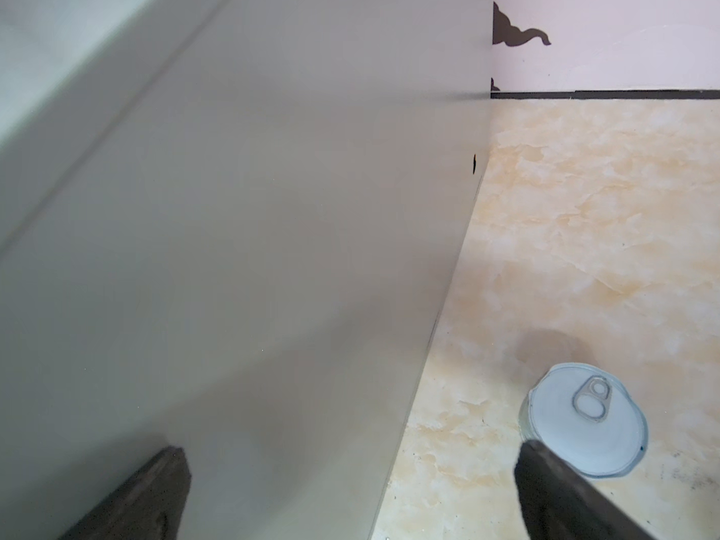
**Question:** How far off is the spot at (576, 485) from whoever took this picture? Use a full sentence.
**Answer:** From the lens, the spot at (576, 485) is about 7.6 centimetres away.

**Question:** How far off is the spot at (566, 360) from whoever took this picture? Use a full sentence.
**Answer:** From the lens, the spot at (566, 360) is about 33.2 centimetres away.

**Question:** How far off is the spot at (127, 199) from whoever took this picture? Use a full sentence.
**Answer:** From the lens, the spot at (127, 199) is about 6.9 centimetres away.

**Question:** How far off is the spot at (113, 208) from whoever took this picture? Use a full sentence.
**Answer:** From the lens, the spot at (113, 208) is about 6.8 centimetres away.

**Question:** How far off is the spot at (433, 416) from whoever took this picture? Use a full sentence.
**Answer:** From the lens, the spot at (433, 416) is about 34.0 centimetres away.

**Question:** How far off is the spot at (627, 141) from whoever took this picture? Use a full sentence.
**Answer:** From the lens, the spot at (627, 141) is about 42.6 centimetres away.

